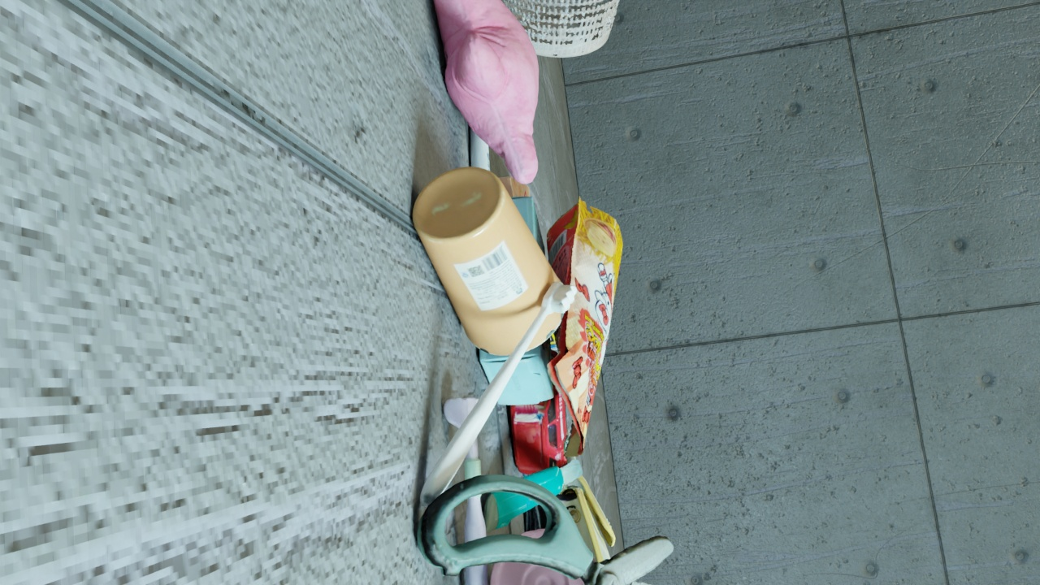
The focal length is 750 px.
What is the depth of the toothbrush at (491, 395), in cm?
44.2
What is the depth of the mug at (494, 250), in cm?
48.9
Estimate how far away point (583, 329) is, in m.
0.610
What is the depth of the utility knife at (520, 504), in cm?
61.3
